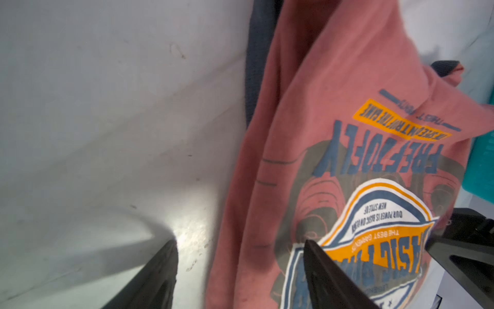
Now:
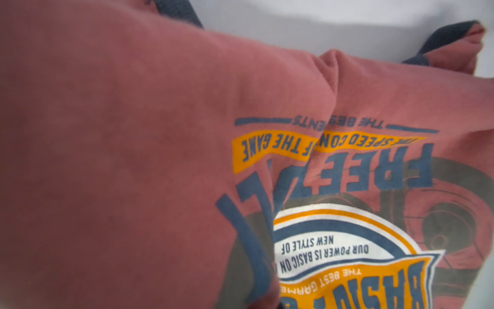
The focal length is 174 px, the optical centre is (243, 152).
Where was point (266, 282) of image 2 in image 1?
moved
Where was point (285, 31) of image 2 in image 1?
out of view
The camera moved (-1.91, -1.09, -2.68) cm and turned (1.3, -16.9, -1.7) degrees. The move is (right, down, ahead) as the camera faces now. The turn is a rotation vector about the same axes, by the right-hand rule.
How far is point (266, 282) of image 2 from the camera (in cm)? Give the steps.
In image 1: it moved, so can't triangulate
Depth ≈ 6.0 cm
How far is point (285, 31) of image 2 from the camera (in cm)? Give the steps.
In image 1: out of view, so can't triangulate
Depth ≈ 9.9 cm
